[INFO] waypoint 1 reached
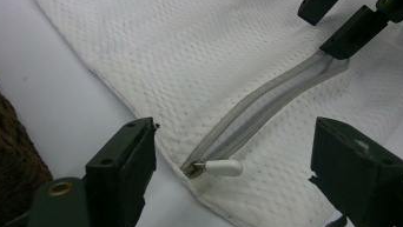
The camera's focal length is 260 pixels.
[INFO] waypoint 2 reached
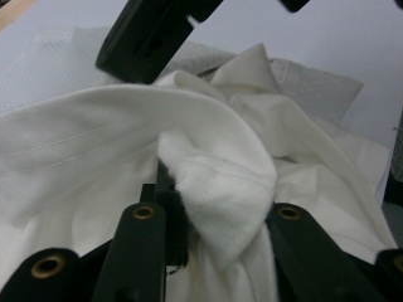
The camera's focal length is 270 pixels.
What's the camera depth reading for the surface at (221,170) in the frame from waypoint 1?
around 141 mm
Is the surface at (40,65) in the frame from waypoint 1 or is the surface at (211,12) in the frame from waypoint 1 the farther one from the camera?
the surface at (211,12) in the frame from waypoint 1
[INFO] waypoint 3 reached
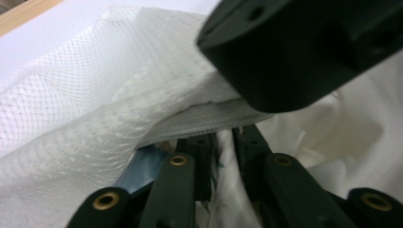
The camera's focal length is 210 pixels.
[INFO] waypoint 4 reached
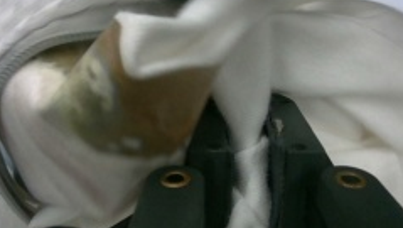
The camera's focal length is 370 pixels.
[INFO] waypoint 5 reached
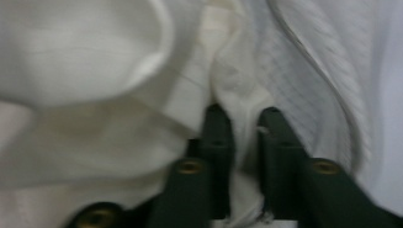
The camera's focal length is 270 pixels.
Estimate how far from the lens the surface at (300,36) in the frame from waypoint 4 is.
around 99 mm
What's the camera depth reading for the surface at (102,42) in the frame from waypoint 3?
around 249 mm
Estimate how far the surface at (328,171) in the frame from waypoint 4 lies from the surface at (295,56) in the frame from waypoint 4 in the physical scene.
around 40 mm
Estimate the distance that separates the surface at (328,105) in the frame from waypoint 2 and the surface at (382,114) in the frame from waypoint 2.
around 45 mm
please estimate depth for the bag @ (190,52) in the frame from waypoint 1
around 214 mm
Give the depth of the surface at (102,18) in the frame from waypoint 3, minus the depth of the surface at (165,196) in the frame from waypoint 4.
214 mm
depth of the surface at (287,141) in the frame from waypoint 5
around 77 mm
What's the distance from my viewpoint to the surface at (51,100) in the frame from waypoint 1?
around 174 mm
